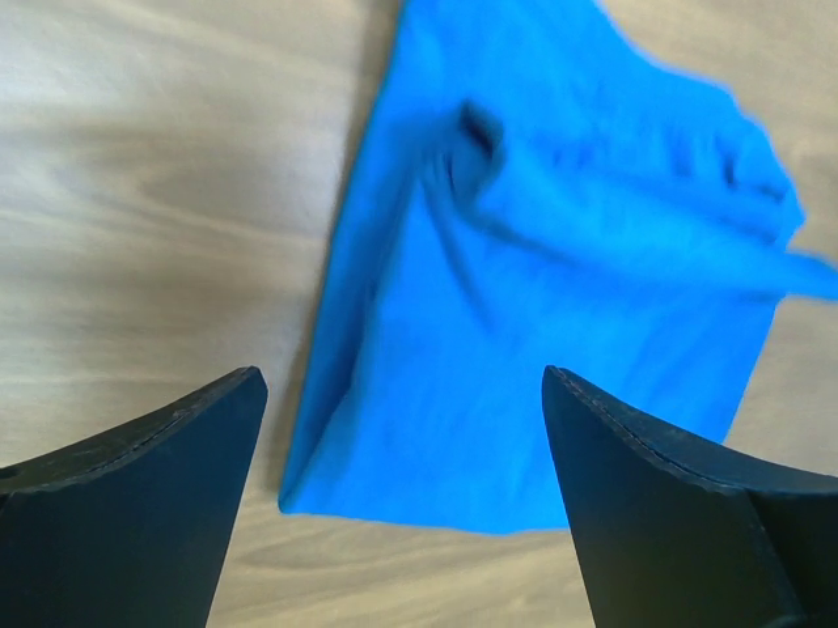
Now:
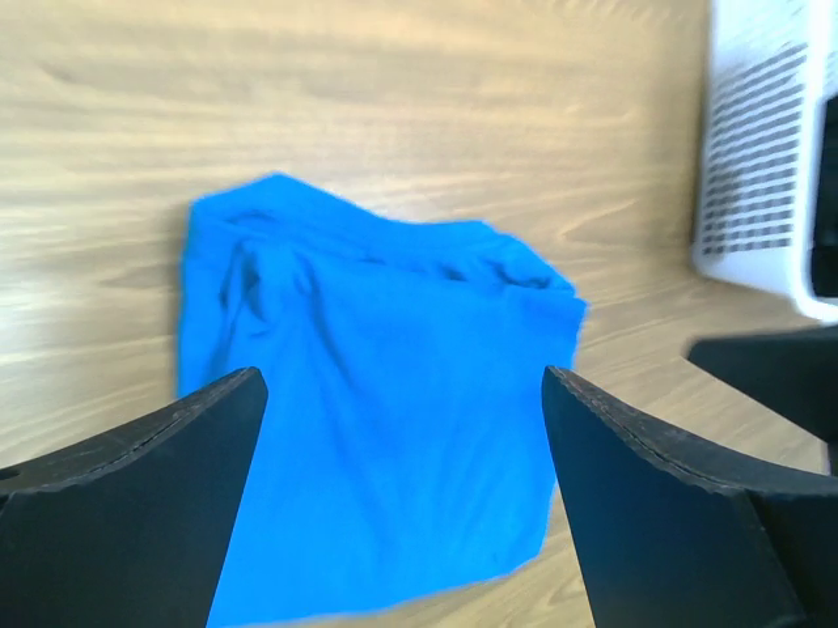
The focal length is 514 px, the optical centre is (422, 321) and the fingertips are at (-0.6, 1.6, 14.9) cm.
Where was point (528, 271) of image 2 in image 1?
[762, 177]
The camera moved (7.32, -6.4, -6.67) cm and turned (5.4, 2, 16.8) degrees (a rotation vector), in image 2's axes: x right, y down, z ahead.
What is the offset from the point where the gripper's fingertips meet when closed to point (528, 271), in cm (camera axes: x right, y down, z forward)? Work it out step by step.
In image 1: (762, 177)
Lens distortion: small
With the camera's turn undone = (762, 177) rotated by (-5.4, -2, -16.8) degrees = (682, 146)
Parallax in x = 682 − 528 = 154 px
Pixels from centre = 682 − 422 = 260 px
Depth = (focal length × move right − pixels from centre × move ahead) ÷ parallax = (514 × 7.32 − 260 × (-6.67)) ÷ 154 = (3762.48 − (-1734.2)) ÷ 154 = 5496.68 ÷ 154 = 35.7 cm
Right of the camera = (x − centre x) × depth ÷ focal length = (528 − 422) × 35.7 ÷ 514 = 7.4 cm
Down from the camera = (y − centre y) × depth ÷ focal length = (271 − 321) × 35.7 ÷ 514 = -3.5 cm
From the fingertips = (right, down, depth) − fingertips = (7.4, -3.5, 35.7) − (-0.6, 1.6, 14.9) = (8.0, -5.1, 20.8) cm
Between the fingers? no
